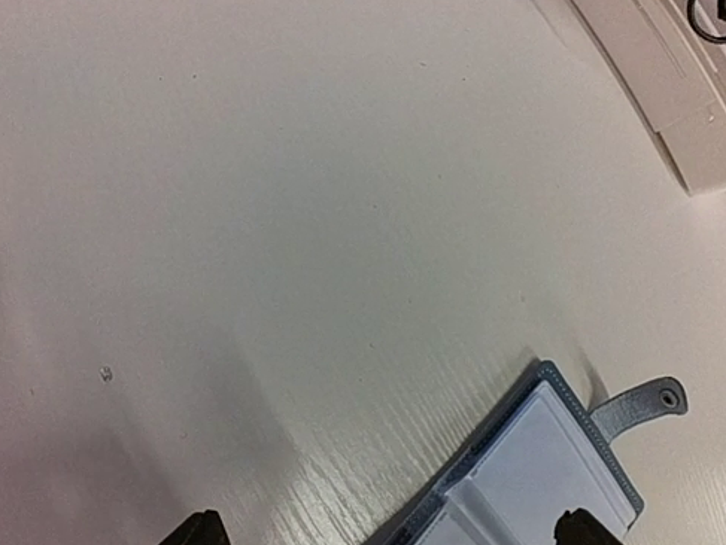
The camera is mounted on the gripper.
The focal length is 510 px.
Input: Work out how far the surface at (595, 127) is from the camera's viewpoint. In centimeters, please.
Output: Maybe 29.5 cm.
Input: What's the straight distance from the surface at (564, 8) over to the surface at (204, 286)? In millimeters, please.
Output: They're about 334 mm apart.
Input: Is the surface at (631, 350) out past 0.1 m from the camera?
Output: Yes.
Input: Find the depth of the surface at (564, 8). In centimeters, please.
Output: The surface at (564, 8) sits about 33.1 cm away.
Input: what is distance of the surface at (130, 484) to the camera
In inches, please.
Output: About 5.5 in.
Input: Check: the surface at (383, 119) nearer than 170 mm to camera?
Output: No.
